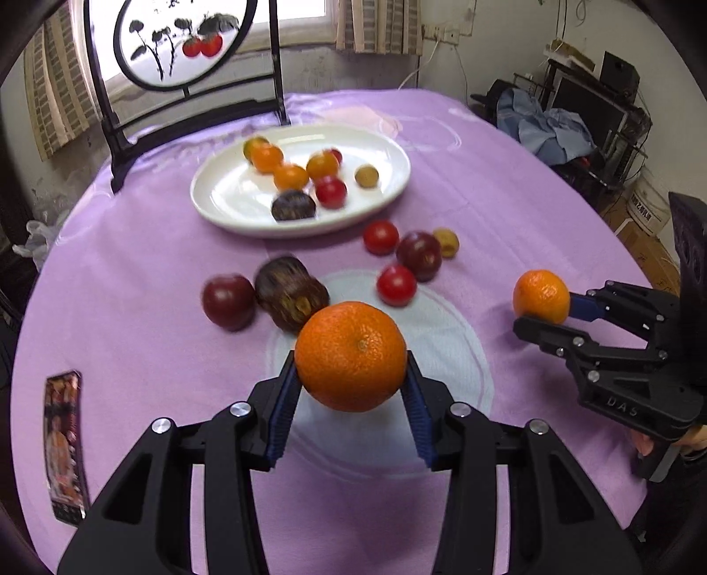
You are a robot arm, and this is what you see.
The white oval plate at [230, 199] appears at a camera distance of 11.1 in.
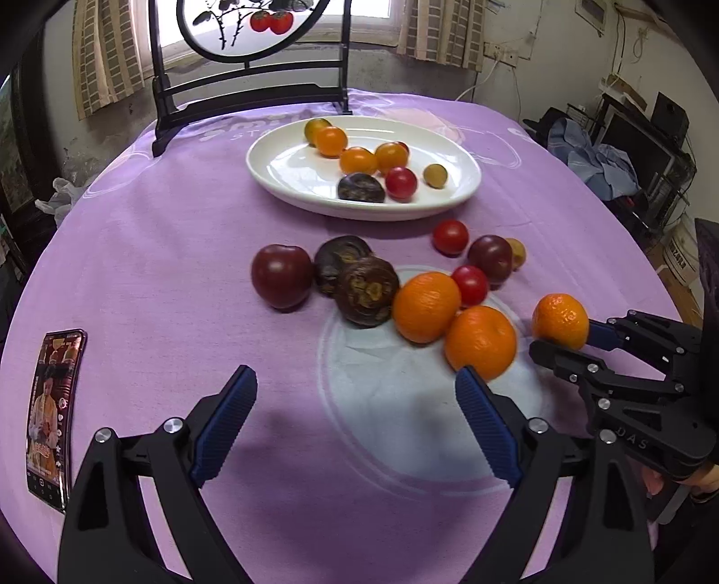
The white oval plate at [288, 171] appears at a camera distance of 10.9 in.
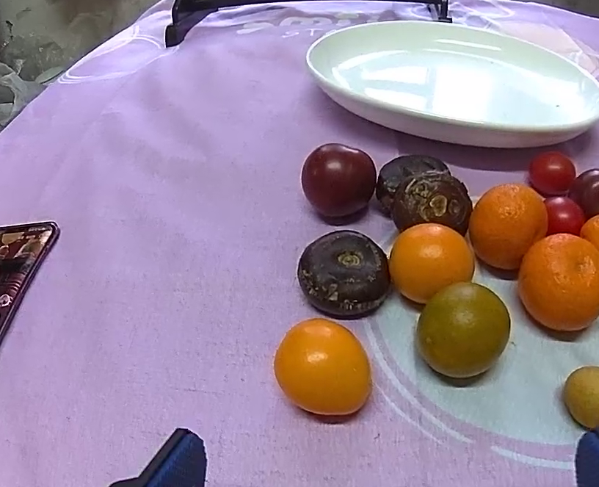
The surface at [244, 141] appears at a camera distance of 12.8 in.
